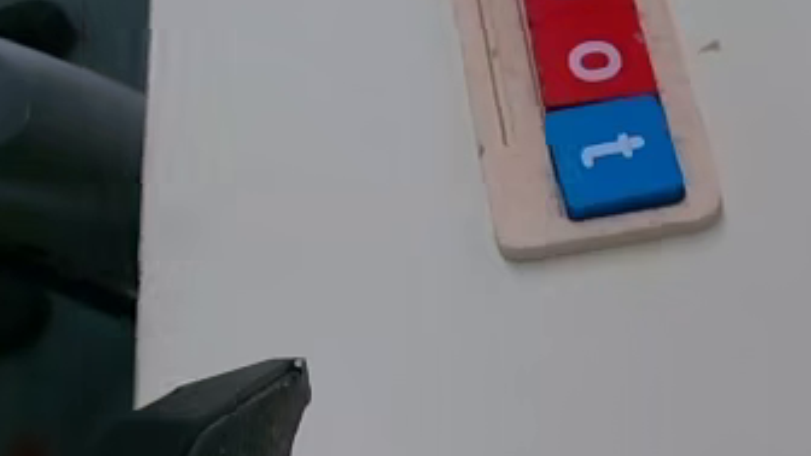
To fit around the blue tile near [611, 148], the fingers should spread three centimetres.
